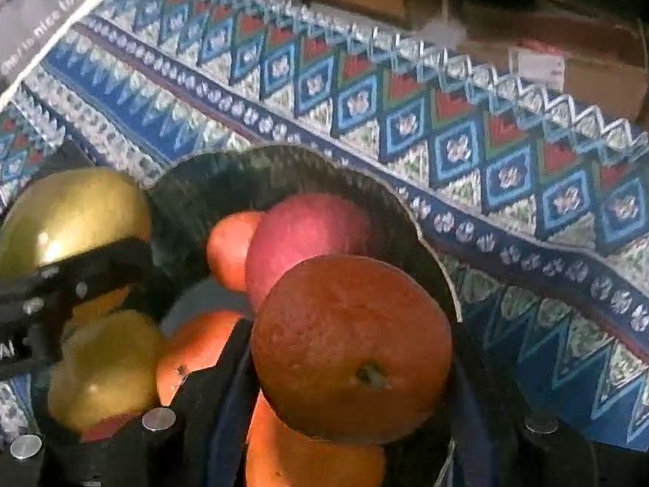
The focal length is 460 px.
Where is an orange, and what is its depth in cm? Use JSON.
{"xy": [349, 340], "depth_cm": 8.9}
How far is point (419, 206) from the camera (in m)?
0.257
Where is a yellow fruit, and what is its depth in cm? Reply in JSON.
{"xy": [71, 212], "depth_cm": 15.9}
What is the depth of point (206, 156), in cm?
26.0
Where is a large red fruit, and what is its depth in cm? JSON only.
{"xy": [307, 225], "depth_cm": 18.8}
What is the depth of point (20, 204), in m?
0.163
